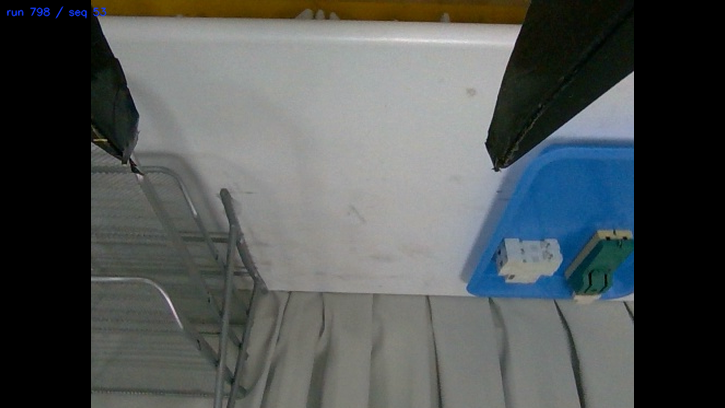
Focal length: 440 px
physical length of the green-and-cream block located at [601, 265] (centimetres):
11
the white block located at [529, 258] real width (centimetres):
8
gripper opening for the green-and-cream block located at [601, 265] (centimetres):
5
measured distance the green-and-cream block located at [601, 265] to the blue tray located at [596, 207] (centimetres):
9
